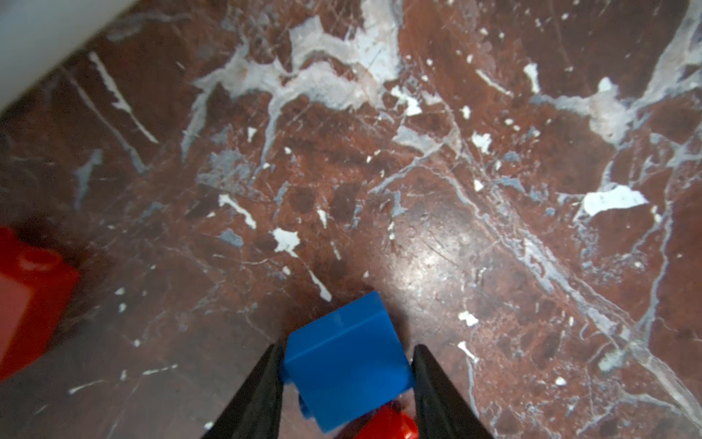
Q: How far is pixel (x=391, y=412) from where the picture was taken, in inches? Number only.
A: 4
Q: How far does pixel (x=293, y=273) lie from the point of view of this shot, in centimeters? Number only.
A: 10
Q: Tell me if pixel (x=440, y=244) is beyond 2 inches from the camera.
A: Yep.
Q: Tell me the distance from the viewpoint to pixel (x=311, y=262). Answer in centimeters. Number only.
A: 10
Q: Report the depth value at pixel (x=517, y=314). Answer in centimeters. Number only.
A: 11
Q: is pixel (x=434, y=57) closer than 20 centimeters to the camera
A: Yep.
